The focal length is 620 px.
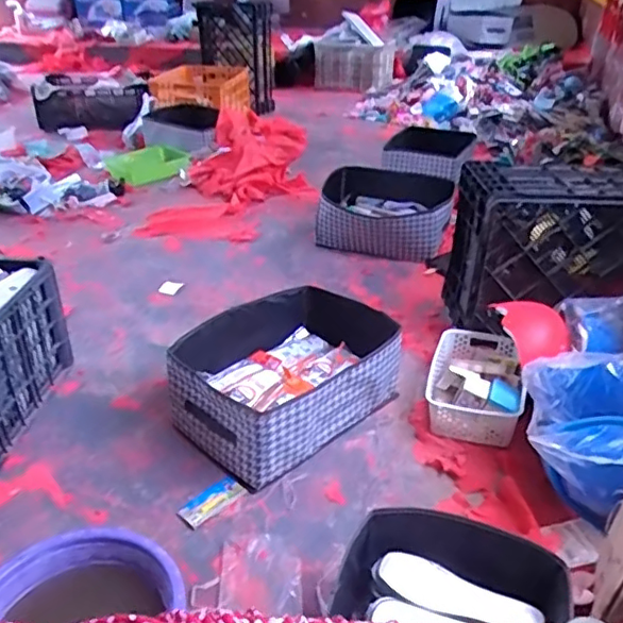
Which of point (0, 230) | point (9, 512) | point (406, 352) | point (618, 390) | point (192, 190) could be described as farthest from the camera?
point (192, 190)

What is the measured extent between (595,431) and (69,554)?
859 mm

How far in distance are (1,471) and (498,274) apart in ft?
3.818

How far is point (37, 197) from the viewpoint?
250.8cm

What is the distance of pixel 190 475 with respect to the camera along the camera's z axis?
1206mm

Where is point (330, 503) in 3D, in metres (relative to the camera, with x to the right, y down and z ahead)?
(0.035, 0.365, 1.171)

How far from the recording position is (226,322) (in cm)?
133.4

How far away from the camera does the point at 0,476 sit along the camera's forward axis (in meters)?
1.226

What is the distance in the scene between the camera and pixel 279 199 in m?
2.537

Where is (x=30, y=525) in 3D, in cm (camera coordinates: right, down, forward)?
(-51.9, 39.6, 113.8)

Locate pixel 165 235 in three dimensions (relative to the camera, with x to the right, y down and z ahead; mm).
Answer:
(-539, -280, 2272)

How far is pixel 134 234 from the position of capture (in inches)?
90.18

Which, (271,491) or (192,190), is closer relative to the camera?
(271,491)

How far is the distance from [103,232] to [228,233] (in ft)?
1.493

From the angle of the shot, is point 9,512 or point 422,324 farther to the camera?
point 422,324

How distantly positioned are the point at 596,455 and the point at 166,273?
1452 mm

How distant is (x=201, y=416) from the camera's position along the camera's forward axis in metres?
1.205

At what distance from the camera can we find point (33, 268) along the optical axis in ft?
4.518

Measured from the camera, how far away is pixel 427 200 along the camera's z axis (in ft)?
7.889

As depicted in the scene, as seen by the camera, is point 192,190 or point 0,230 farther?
point 192,190

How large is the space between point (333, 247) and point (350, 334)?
82.3cm

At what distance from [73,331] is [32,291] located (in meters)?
0.362

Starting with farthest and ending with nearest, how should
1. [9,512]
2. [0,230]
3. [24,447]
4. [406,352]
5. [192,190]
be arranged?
1. [192,190]
2. [0,230]
3. [406,352]
4. [24,447]
5. [9,512]
